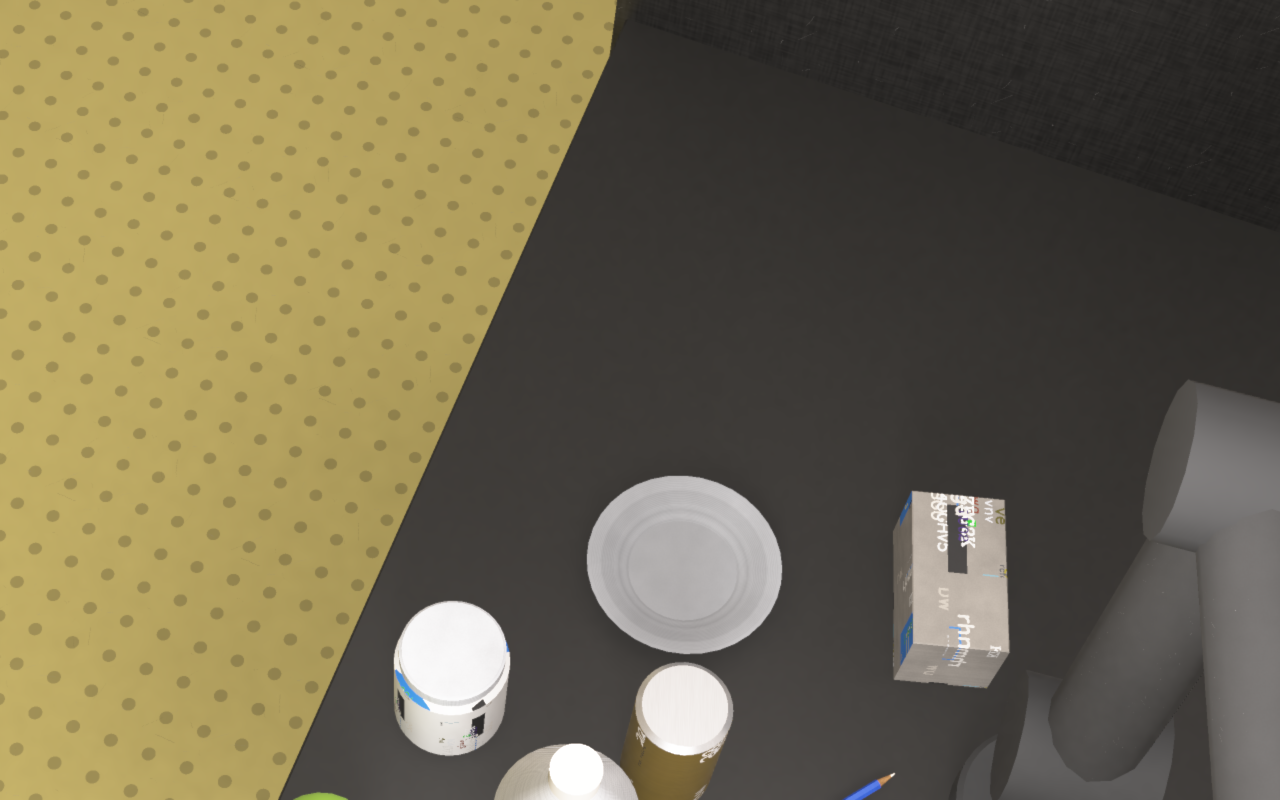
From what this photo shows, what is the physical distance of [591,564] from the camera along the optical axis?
1566mm

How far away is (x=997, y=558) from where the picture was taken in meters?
1.54

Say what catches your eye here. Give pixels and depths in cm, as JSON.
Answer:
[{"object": "can", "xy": [676, 732], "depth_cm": 139.5}, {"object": "jar", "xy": [451, 678], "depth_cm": 141.6}]

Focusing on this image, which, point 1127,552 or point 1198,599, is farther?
point 1127,552

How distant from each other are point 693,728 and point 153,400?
3.602 feet

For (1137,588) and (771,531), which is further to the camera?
(771,531)

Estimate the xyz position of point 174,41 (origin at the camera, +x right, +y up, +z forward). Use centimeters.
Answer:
(-56.6, 43.6, 255.7)

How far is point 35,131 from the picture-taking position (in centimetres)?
247.1

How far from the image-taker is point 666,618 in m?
1.56

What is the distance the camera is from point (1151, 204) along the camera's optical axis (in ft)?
5.93

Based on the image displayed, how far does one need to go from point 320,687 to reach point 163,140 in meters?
0.72

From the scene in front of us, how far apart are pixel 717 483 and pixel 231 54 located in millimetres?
1199

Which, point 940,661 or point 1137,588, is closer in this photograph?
point 1137,588

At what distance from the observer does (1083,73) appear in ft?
5.65

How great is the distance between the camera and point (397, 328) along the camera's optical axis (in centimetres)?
238.7

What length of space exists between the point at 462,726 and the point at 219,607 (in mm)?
815

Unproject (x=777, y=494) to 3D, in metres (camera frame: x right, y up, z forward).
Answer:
(0.107, -0.073, 1.630)

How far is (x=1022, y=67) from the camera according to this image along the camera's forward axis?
1.74m
